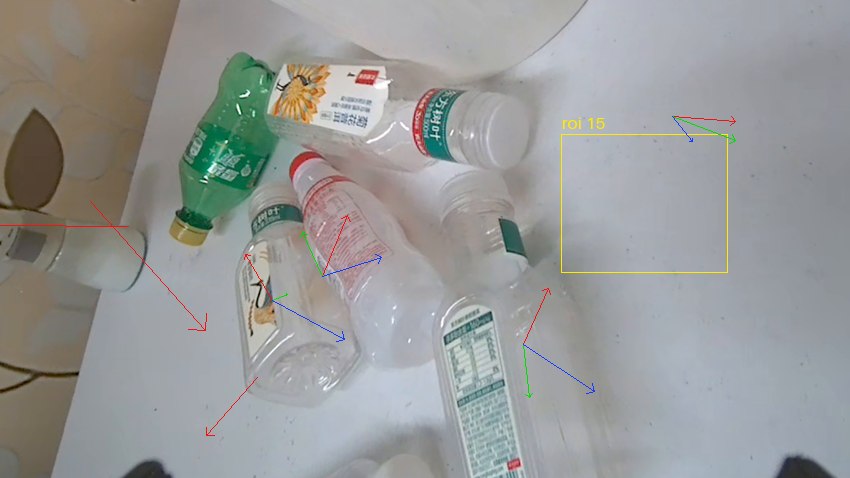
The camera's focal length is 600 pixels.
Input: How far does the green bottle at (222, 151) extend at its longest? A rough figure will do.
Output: about 16 cm
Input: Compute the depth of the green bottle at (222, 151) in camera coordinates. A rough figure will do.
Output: about 51 cm
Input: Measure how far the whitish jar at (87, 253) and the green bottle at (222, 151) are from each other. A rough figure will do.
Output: about 22 cm
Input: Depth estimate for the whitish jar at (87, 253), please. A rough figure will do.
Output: about 60 cm
